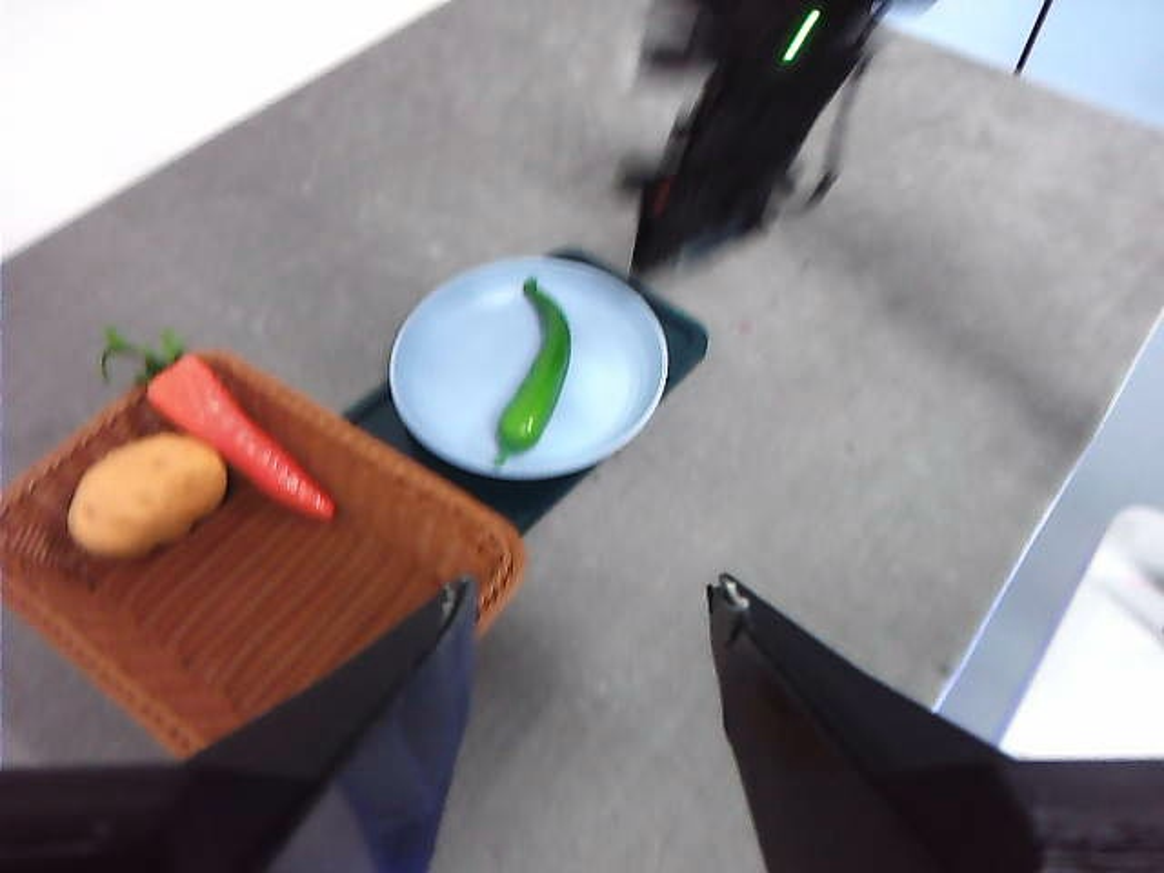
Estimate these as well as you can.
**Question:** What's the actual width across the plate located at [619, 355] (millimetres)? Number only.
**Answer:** 203

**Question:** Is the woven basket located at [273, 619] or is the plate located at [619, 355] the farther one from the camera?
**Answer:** plate

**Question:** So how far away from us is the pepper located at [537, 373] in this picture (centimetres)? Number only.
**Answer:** 58.9

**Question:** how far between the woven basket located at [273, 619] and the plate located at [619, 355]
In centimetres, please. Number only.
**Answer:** 30.0

